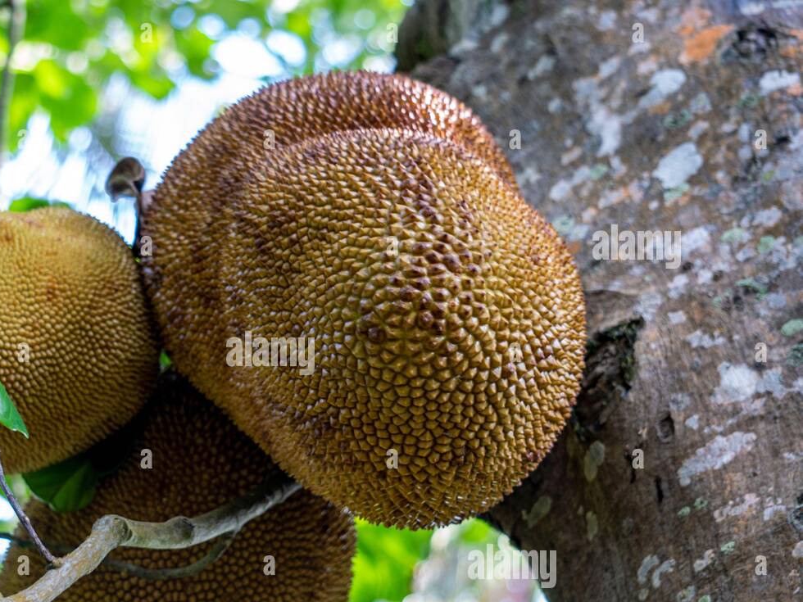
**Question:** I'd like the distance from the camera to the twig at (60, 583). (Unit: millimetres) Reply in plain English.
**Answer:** The twig at (60, 583) sits about 853 millimeters away.

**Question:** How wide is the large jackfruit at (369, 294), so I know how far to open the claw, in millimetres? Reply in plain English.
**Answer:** Something like 246 millimeters.

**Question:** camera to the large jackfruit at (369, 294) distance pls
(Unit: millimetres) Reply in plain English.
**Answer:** 934 millimeters or so.

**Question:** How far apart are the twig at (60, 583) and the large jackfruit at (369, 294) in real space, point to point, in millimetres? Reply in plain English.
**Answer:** Around 265 millimeters, point to point.

